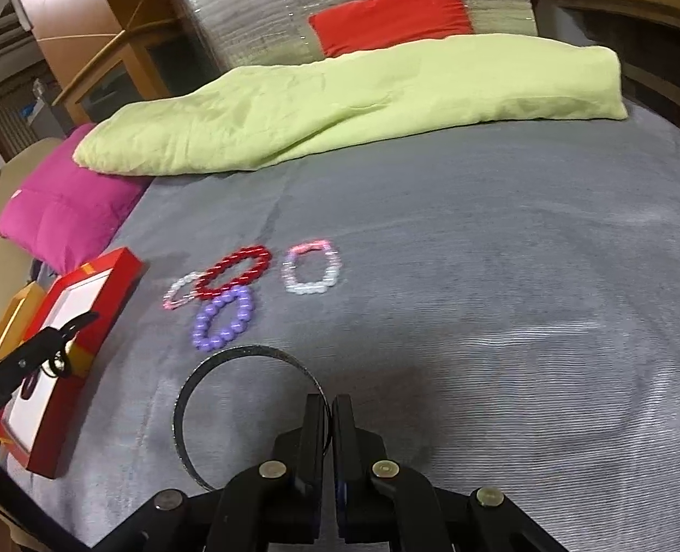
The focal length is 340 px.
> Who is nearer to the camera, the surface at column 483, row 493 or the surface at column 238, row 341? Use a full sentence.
Comparing the surface at column 483, row 493 with the surface at column 238, row 341, the nearer to the camera is the surface at column 483, row 493.
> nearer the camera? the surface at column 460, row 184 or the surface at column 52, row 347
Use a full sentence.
Of the surface at column 460, row 184 and the surface at column 52, row 347, the one in front from the camera's view is the surface at column 52, row 347.
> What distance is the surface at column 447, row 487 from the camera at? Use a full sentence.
Relative to the camera, the surface at column 447, row 487 sits at a depth of 4.6 inches.
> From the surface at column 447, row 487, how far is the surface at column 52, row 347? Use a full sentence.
The straight-line distance between the surface at column 447, row 487 and the surface at column 52, row 347 is 9.7 inches.
